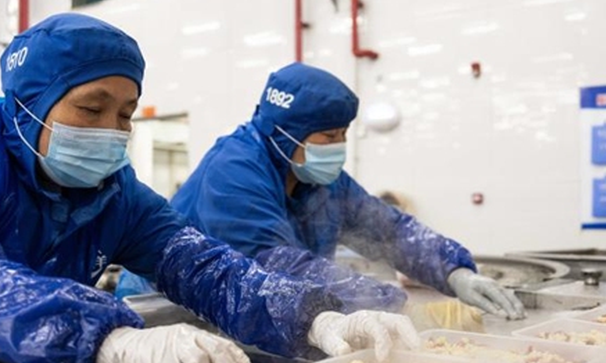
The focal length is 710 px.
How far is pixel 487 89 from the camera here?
15.3ft

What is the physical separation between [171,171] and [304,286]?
603cm

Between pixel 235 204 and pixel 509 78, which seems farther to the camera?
pixel 509 78

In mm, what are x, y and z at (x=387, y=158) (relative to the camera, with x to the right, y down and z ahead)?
(605, -161, 5109)

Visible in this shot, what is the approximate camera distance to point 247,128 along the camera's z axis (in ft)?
8.14

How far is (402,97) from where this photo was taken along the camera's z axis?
16.5ft

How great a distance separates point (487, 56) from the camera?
183 inches

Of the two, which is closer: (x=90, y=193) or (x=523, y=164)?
(x=90, y=193)

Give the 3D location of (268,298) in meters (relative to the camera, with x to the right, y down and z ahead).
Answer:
(-0.08, 0.26, 1.54)

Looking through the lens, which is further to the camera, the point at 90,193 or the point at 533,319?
the point at 533,319

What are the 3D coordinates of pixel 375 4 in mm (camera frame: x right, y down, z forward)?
(519, -1271, 5202)

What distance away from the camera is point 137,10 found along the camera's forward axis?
652 centimetres

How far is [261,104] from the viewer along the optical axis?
2483 millimetres

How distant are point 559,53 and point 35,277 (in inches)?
154

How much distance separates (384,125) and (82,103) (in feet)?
12.1

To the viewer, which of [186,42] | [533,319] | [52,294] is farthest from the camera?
[186,42]

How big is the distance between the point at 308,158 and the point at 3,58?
3.45ft

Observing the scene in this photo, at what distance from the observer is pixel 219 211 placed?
218cm

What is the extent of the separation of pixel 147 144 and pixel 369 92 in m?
2.57

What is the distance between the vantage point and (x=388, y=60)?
5107 millimetres

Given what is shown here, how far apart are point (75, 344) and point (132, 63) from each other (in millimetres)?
705

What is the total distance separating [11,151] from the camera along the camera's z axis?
156 cm

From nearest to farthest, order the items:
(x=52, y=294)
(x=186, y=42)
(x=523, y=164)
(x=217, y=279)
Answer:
(x=52, y=294), (x=217, y=279), (x=523, y=164), (x=186, y=42)
